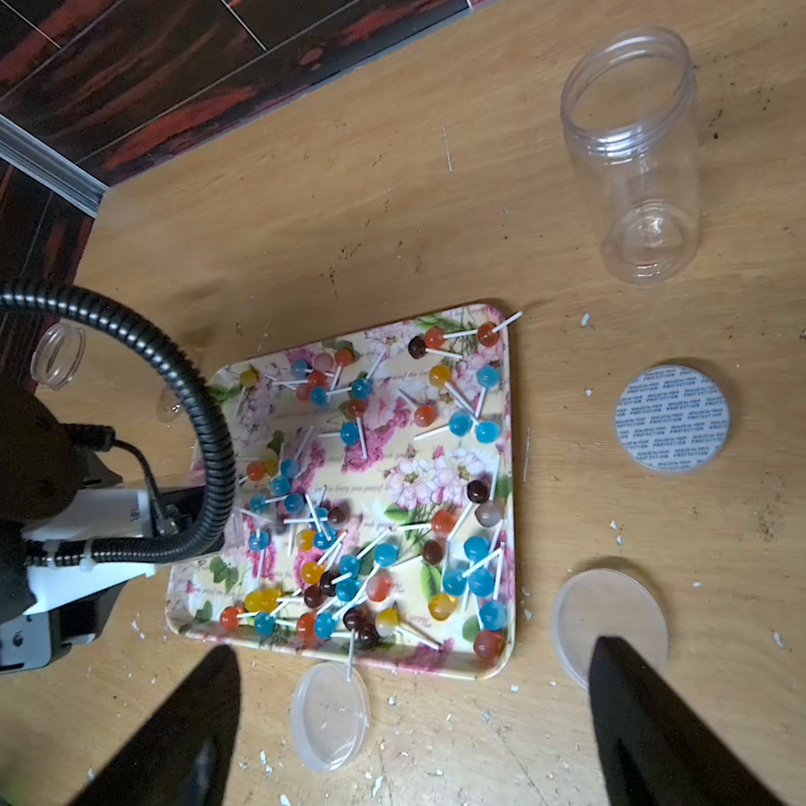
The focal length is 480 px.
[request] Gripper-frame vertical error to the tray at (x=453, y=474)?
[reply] down by 9.4 centimetres
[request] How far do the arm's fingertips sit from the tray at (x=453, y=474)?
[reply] 21.8 centimetres
